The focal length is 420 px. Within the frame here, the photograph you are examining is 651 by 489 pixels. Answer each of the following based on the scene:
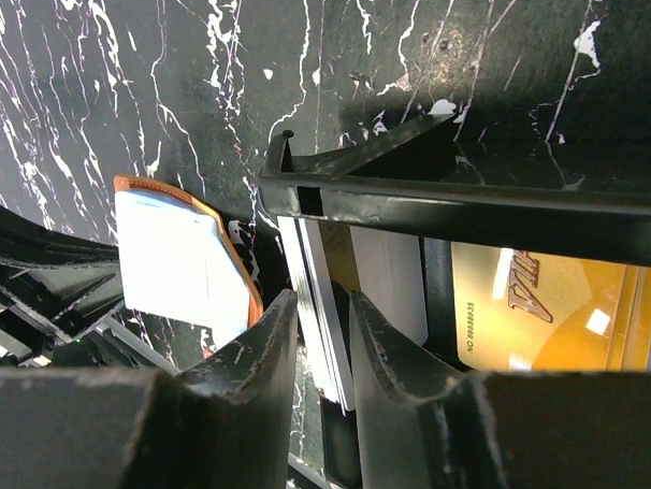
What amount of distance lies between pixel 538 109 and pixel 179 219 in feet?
0.660

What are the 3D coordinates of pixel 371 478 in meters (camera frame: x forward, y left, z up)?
(0.093, -0.010, -0.053)

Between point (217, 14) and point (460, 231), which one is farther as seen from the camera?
point (217, 14)

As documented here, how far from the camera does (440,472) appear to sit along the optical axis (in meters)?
0.049

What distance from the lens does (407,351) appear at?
90 mm

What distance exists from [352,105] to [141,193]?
0.513ft

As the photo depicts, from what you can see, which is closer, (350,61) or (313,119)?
(350,61)

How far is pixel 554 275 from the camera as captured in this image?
126mm

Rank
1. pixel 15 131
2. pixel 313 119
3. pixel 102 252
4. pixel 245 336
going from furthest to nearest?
pixel 15 131
pixel 102 252
pixel 313 119
pixel 245 336

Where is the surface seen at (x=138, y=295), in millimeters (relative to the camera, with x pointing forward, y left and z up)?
(291, 130, -35)

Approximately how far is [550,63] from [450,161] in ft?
0.131

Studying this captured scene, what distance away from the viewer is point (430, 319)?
0.176 m

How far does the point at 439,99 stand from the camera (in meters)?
0.147

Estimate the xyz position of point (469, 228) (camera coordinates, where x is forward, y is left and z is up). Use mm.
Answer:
(73, -25, 3)

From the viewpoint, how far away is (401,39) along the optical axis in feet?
0.479

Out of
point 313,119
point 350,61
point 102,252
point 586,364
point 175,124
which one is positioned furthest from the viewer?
point 102,252

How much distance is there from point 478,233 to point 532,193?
11 millimetres

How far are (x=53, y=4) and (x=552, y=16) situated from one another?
29.2 centimetres

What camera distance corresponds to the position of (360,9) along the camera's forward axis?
0.492 ft

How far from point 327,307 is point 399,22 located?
0.100m

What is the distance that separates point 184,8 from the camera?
20.1 centimetres

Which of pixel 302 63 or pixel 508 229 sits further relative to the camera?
pixel 302 63

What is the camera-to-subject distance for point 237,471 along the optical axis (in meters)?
0.063
